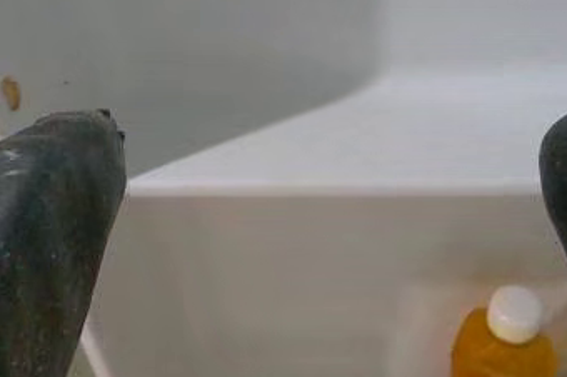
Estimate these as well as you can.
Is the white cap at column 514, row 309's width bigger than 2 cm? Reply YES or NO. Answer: YES.
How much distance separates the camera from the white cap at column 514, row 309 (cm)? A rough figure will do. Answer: 39 cm.
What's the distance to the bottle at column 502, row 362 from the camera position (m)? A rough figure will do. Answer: 0.40 m.
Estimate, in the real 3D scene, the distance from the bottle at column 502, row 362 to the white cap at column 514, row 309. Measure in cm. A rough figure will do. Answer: 4 cm.
